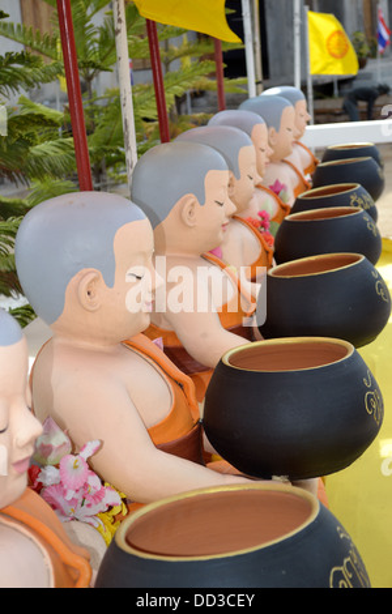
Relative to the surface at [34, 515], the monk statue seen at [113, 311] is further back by 0.38 m.
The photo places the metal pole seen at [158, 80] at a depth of 3.66 m.
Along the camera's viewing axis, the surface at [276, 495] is 2.18 m out.
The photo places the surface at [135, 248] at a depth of 2.69 m.
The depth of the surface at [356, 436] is 2.50 m.
